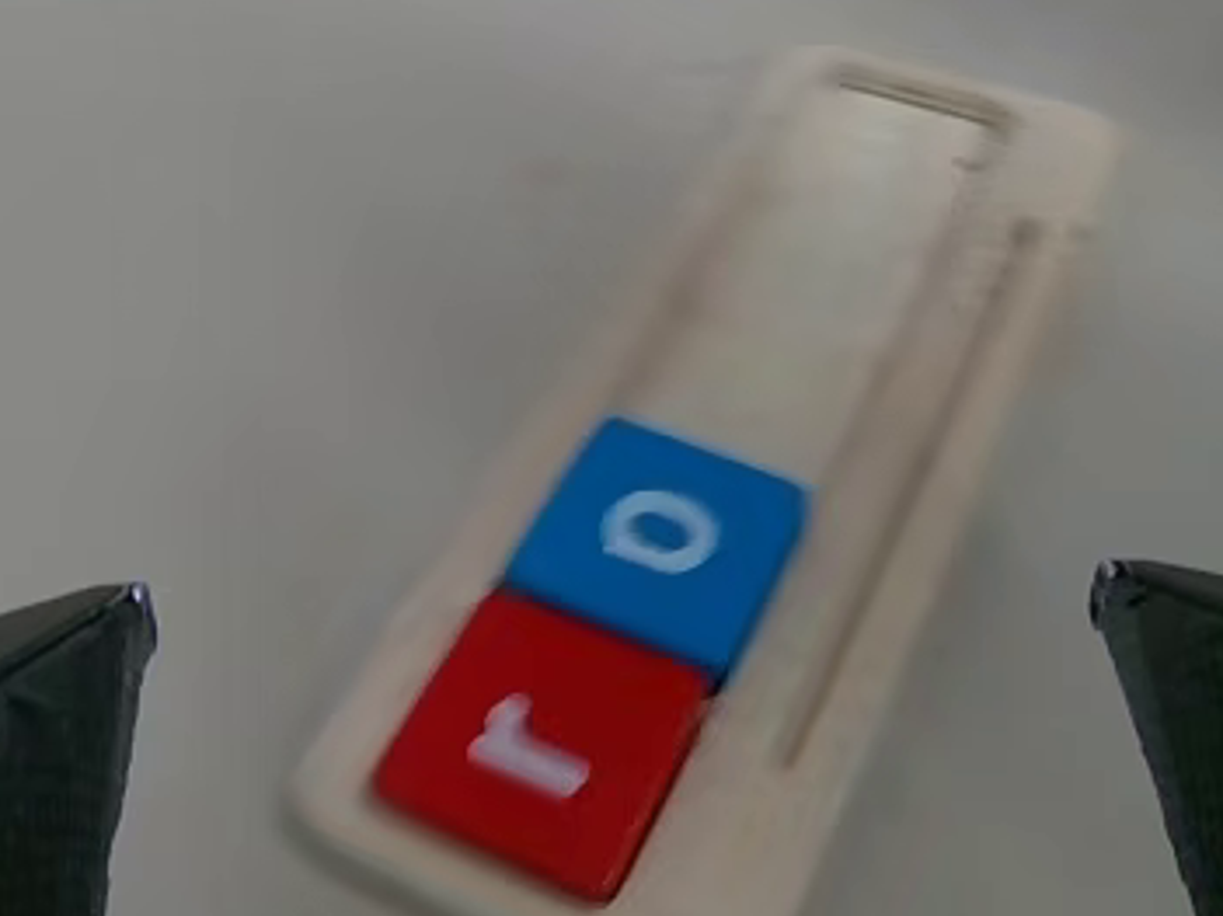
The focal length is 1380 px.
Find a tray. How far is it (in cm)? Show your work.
Pixel: (925, 304)
Edge pixels: (529, 419), (937, 599)
Size in pixels = √((937 - 529)² + (599 - 419)²) = 446 px
Real size ≈ 6.6 cm
Distance from the camera = focal length × real size / size in pixels = 1380 × 6.6 / 446 = 20.4 cm
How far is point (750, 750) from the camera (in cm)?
17.6
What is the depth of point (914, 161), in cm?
23.8
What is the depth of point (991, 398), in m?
0.202
